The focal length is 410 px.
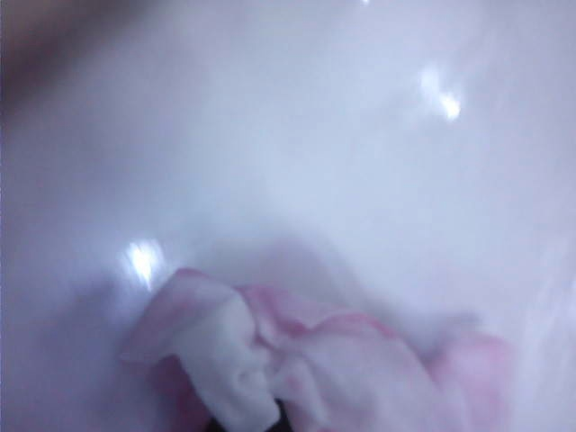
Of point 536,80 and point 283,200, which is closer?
point 283,200

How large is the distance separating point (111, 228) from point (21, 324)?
0.034 meters

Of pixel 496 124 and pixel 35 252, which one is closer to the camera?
pixel 35 252

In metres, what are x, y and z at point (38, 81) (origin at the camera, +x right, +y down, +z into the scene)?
(-0.075, -0.039, 0.119)

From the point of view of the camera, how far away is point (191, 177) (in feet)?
0.404

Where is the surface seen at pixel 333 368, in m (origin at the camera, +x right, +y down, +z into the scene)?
(0.010, 0.042, 0.112)

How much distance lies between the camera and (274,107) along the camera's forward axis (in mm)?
131

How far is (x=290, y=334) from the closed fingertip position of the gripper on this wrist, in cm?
2.1

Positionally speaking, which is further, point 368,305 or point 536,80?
point 536,80

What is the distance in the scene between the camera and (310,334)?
11.5cm

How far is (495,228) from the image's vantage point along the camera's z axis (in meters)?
0.138

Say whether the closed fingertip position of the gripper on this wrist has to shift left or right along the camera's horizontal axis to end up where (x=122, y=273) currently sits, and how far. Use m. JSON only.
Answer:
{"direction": "left", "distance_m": 0.039}

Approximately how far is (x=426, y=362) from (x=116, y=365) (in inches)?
3.59

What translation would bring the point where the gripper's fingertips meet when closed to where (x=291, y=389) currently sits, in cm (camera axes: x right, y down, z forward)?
(0.8, 0.8, 1.4)

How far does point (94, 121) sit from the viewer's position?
0.121 m

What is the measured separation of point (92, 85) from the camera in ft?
0.400

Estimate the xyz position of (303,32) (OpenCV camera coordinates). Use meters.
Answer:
(0.003, -0.061, 0.137)

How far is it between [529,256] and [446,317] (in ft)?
0.121

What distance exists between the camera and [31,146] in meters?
0.116

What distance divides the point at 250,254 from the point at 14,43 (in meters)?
0.093

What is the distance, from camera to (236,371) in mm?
100

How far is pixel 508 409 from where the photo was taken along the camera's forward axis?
13.0 centimetres

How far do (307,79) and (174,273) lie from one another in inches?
2.93
